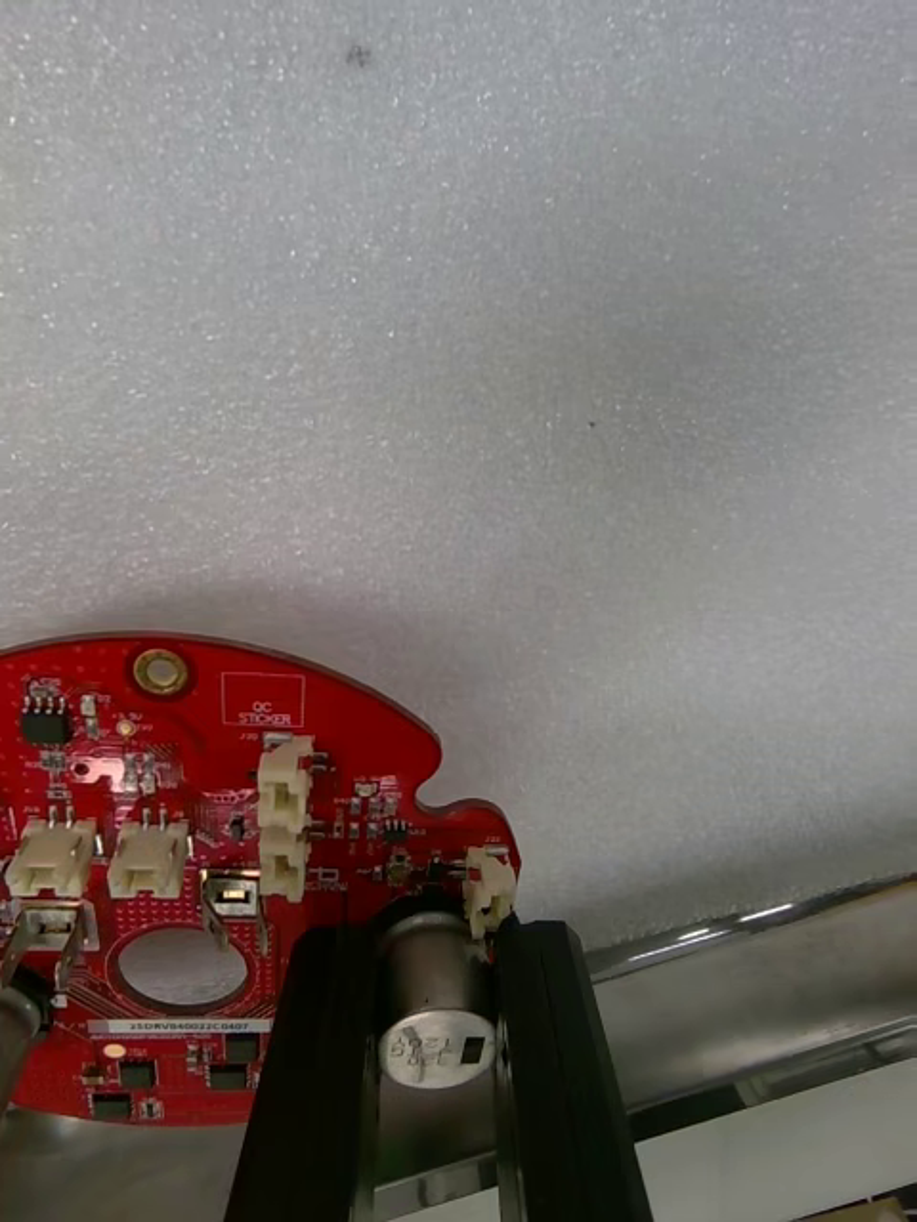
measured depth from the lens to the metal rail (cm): 13.9
